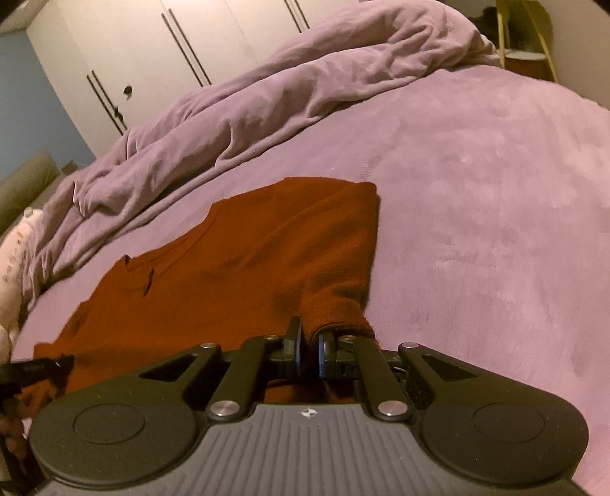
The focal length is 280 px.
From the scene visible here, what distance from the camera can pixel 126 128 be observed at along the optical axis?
183.7cm

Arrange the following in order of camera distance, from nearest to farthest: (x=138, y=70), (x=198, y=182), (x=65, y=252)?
(x=198, y=182)
(x=65, y=252)
(x=138, y=70)

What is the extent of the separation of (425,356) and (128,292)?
344 mm

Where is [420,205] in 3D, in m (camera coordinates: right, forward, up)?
(0.087, 0.205, 0.040)

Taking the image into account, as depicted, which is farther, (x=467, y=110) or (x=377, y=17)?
(x=377, y=17)

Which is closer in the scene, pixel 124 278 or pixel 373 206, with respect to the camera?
pixel 373 206

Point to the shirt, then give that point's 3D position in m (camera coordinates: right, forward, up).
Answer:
[236, 275], at (-0.059, 0.231, -0.015)

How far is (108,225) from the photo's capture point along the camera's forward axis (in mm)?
523

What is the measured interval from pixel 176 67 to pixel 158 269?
2085 mm

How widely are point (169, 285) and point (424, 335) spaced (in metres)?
0.239

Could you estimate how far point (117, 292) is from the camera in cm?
31.6

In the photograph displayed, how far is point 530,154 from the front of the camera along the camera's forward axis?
18.6 cm

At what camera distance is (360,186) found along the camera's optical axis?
0.229 meters

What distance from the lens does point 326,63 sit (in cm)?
43.8

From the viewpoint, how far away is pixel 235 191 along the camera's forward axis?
38.2 centimetres

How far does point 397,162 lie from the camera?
10.20 inches

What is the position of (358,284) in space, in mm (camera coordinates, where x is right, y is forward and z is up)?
(30, 167, -16)

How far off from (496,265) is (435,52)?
0.497 m
